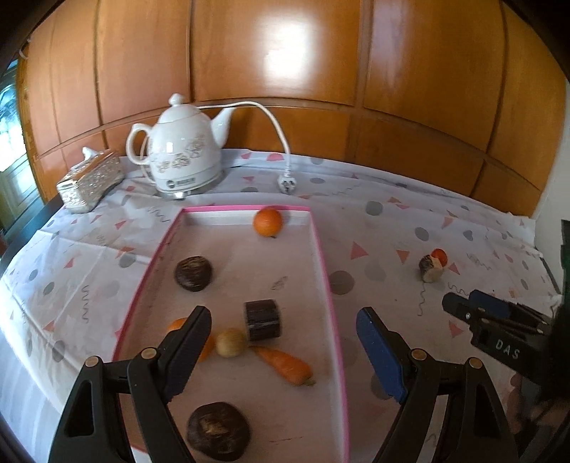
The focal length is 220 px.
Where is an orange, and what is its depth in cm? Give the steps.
Position in the image: (268, 220)
Endpoints: (253, 220), (282, 223)
Apparent span = √((282 - 253)² + (223 - 220)²) = 29 px
Physical span ≈ 3.7 cm
Distance from the camera = focal length · physical span / apparent span = 220 · 3.7 / 29 = 28.1 cm
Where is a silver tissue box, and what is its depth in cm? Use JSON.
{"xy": [103, 163], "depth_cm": 37.4}
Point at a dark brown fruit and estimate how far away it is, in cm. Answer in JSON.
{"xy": [192, 274], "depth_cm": 21.2}
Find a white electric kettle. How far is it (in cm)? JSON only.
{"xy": [182, 158], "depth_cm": 33.1}
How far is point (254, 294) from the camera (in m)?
0.224
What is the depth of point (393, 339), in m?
0.081
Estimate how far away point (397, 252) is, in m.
0.294
